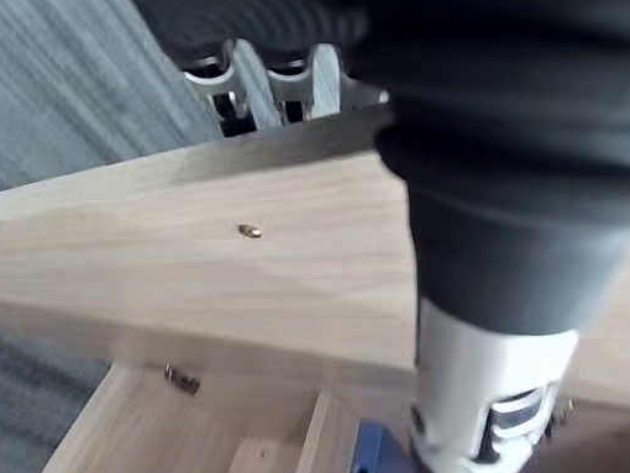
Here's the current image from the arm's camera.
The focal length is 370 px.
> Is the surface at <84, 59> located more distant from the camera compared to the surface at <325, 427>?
Yes
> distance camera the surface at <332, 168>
14 cm or so.
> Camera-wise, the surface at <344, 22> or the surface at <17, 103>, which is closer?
The surface at <344, 22> is the nearer one.
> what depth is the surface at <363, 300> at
19 cm from the camera.
